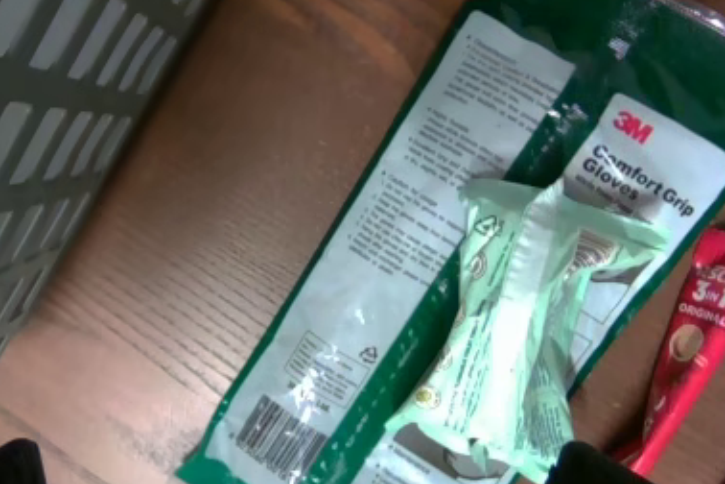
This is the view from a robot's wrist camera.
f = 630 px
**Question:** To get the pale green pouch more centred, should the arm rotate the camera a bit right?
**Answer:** Yes.

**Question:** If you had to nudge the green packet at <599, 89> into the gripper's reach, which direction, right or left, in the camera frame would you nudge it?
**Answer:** Left.

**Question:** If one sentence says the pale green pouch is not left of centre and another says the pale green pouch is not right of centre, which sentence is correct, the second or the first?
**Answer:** The first.

